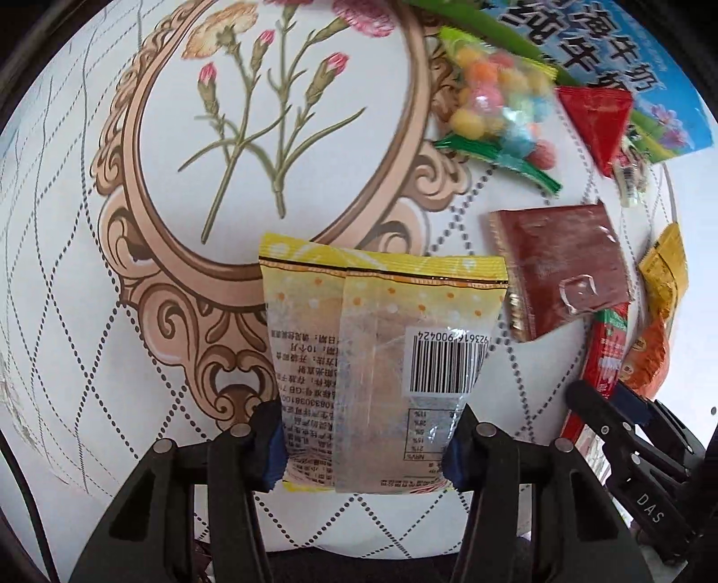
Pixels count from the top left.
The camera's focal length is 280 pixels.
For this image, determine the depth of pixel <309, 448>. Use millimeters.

~81 millimeters

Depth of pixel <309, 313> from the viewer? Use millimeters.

~79 millimeters

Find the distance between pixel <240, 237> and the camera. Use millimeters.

~111 millimeters

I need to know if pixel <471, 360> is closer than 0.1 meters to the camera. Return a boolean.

True

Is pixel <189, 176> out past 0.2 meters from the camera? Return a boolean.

False

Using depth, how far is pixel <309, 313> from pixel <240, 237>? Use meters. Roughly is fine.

~0.06 meters

